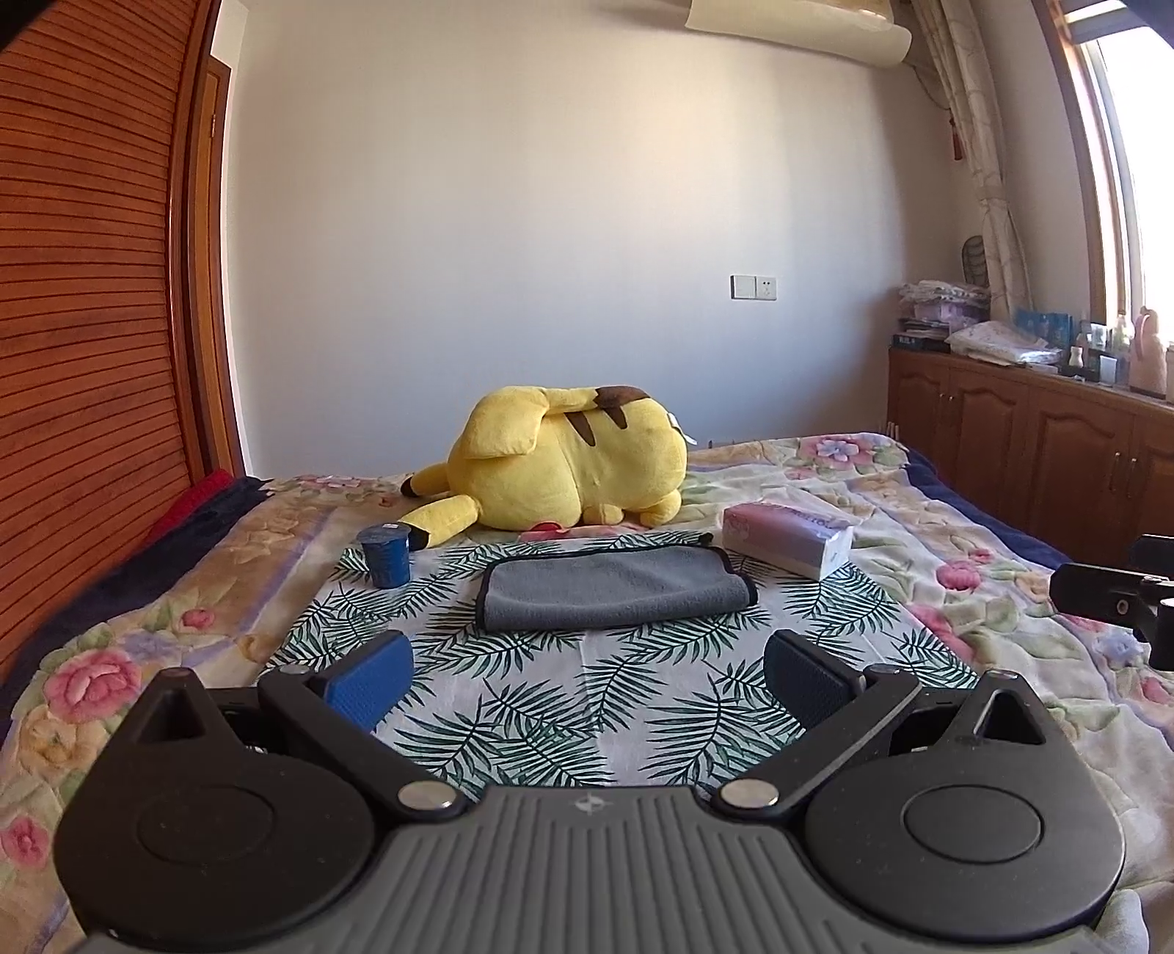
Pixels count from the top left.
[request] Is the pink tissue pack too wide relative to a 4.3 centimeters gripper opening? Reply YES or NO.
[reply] YES.
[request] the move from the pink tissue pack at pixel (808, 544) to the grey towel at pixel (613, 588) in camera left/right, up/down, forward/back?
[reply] 23.4 centimeters left; 4.5 centimeters down; 1.1 centimeters back.
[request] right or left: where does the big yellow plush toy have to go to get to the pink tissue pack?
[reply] Right.
